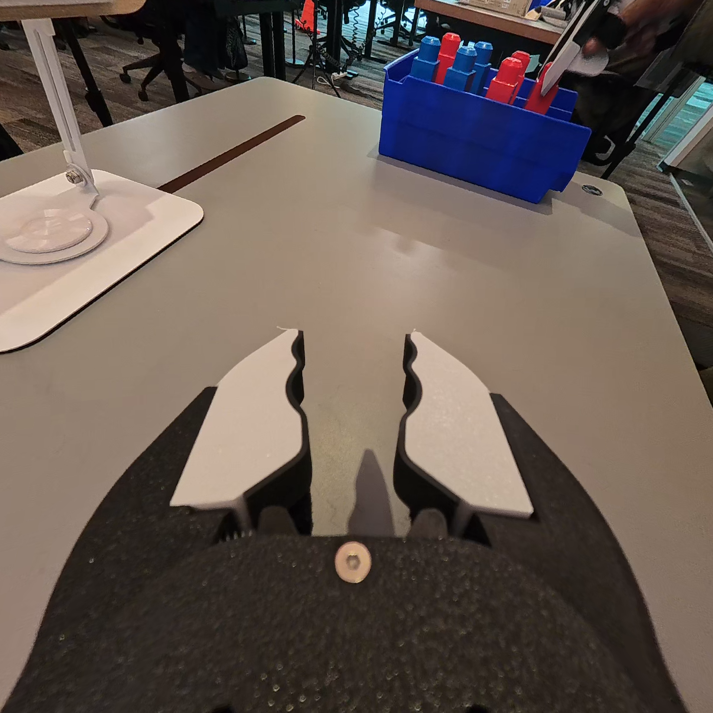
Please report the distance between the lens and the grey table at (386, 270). 31.5 cm
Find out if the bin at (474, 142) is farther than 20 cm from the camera Yes
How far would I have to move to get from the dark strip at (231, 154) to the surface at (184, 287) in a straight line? 27.0 cm
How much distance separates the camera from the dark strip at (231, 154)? 41.4 cm
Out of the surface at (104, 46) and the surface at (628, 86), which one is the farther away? The surface at (104, 46)
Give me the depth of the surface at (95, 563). 5.2 cm
